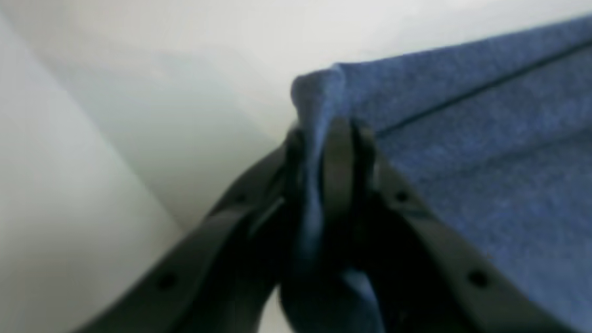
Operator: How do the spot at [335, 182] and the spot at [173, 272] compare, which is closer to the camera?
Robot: spot at [173, 272]
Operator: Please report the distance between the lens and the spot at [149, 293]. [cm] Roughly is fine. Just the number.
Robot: 6
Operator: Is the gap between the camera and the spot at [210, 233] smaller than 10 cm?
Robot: yep
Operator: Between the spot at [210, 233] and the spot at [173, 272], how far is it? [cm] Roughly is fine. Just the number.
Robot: 1
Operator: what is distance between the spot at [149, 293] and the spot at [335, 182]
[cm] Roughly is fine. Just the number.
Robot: 5
